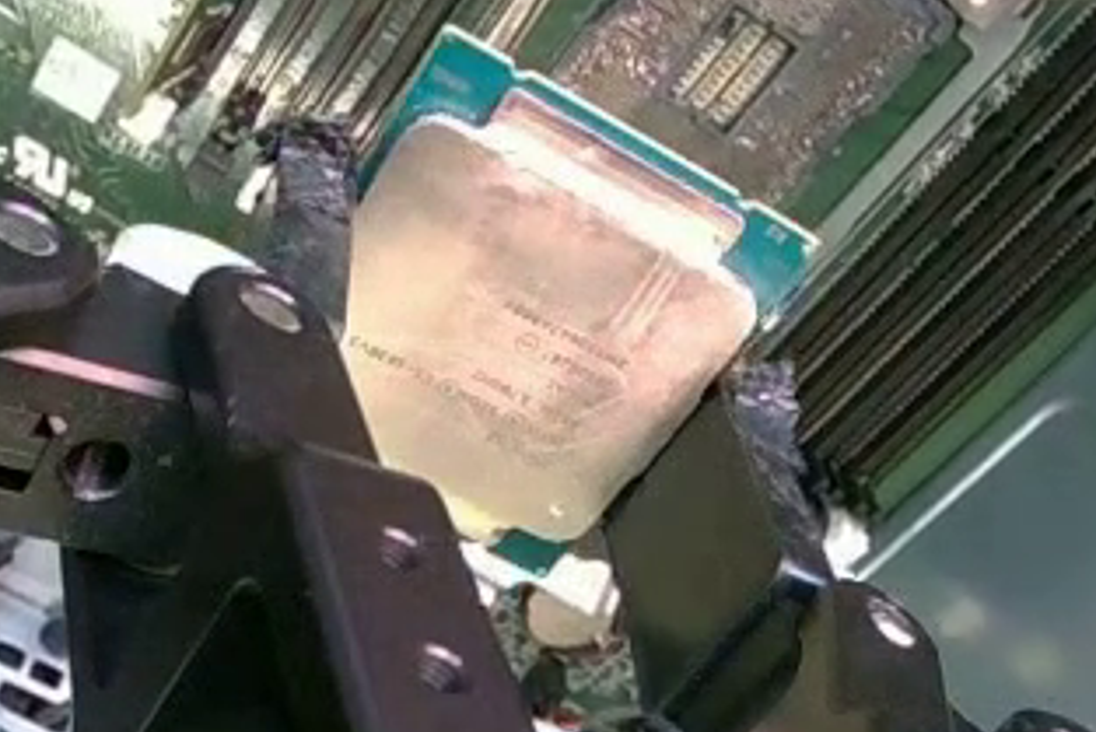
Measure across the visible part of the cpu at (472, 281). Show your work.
Actual span ≈ 4.2 cm
Opposite edges: (353, 211), (688, 409)
Span in the image = sqrt((688 - 353)^2 + (409 - 211)^2) = 389 px
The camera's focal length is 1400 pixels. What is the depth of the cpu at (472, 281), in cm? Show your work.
Distance = focal length * actual span / span in the image = 1400 * 4.2 / 389 = 15.1 cm
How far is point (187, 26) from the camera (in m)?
0.21
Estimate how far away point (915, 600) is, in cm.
27.7
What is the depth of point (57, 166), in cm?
26.2
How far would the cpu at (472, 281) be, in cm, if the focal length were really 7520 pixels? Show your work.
Distance = focal length * actual span / span in the image = 7520 * 4.2 / 389 = 81.2 cm
